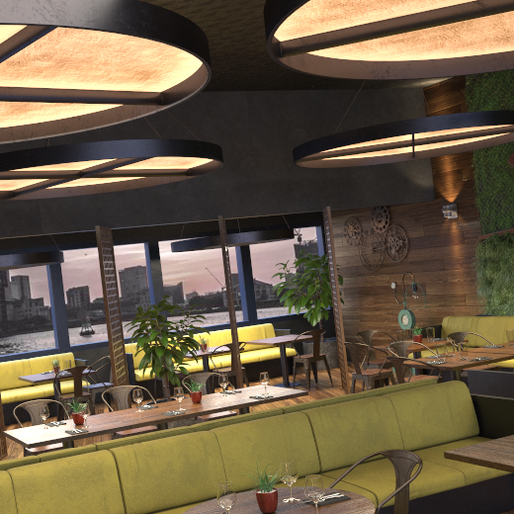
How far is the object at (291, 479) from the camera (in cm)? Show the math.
Edge pixels: (288, 460), (291, 502)
True span ~ 22.1 cm
Span in the image = sqrt((291 - 288)**2 + (502 - 460)**2) = 42 px
Focal length ~ 880 px
Distance = focal length * true span / span in the image = 880 * 22.1 / 42 = 463.0 cm
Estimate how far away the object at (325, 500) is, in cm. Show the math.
Edge pixels: (304, 504), (346, 494)
True span ~ 21.8 cm
Span in the image = sqrt((346 - 304)**2 + (504 - 494)**2) = 43 px
Distance = focal length * true span / span in the image = 880 * 21.8 / 43 = 446.1 cm
